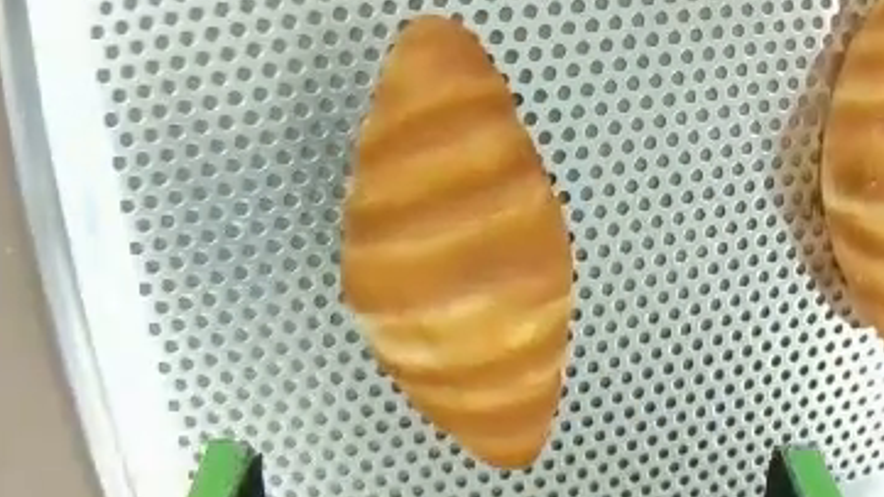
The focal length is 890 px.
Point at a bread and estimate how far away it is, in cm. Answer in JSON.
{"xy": [454, 226], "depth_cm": 24.6}
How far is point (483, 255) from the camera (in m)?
0.25
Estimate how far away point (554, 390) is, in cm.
27.5
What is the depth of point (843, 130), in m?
0.29
